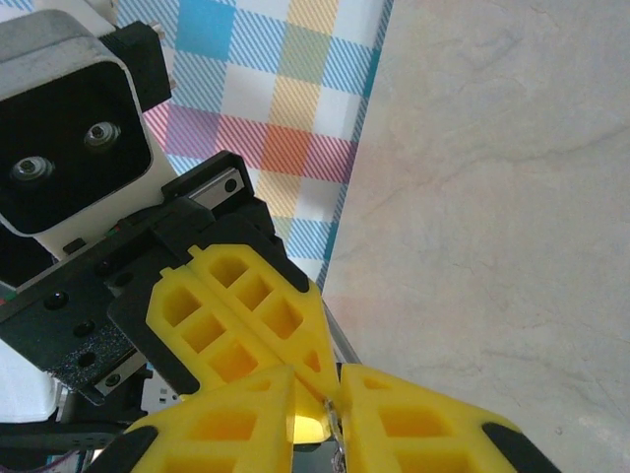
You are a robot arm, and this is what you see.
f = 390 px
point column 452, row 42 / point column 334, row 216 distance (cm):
42.4
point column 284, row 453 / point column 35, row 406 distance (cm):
35.0
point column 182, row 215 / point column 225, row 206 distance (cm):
3.4
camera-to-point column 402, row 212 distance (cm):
55.0
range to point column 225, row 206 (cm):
16.5
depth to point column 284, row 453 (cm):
7.2
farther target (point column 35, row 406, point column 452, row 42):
point column 452, row 42
